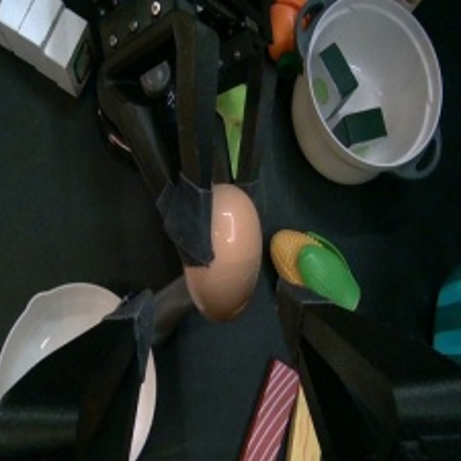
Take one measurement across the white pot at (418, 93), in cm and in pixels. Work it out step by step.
Physical size ~ 13.2 cm
Opposite edges: (294, 92), (441, 92)
Size in pixels = 441 - 294 = 147 px
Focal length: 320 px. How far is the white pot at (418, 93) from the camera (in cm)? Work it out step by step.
Distance from the camera = focal length * physical size / size in pixels = 320 * 13.2 / 147 = 28.7 cm
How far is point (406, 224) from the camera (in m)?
0.334
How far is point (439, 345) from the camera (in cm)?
29.9
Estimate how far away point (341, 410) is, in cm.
10.9
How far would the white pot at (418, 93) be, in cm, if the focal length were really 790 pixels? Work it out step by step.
Distance from the camera = focal length * physical size / size in pixels = 790 * 13.2 / 147 = 70.9 cm
